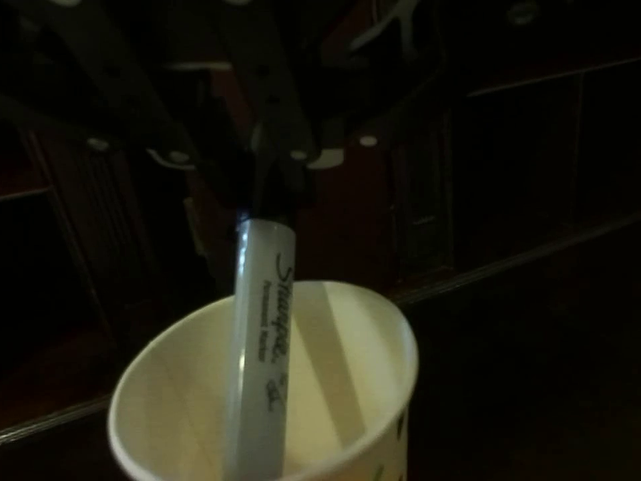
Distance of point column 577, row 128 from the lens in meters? 0.371 meters
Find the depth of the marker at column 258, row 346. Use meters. 0.144 meters
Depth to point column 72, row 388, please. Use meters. 0.322 meters
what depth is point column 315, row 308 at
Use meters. 0.184 meters
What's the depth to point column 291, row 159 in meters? 0.123 meters
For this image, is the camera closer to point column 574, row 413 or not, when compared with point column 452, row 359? yes
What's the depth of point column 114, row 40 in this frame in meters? 0.079 meters
